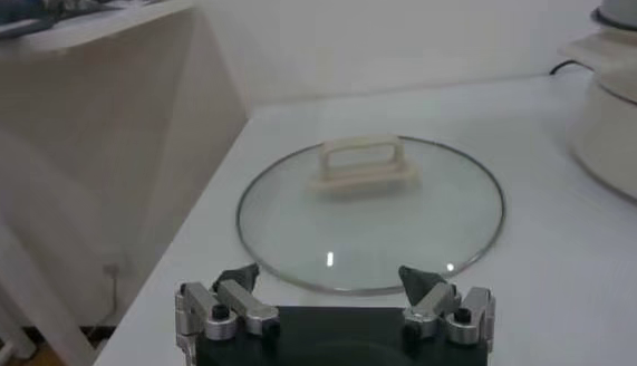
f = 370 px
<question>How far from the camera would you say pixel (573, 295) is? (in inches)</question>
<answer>about 10.7 in</answer>
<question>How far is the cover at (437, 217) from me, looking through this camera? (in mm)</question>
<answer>about 366 mm</answer>
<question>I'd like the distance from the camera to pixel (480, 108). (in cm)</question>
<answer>about 56.1 cm</answer>
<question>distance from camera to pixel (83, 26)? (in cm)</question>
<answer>about 38.5 cm</answer>
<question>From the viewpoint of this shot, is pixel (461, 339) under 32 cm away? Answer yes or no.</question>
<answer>yes</answer>
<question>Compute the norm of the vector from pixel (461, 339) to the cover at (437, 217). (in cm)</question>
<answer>about 23.9 cm</answer>
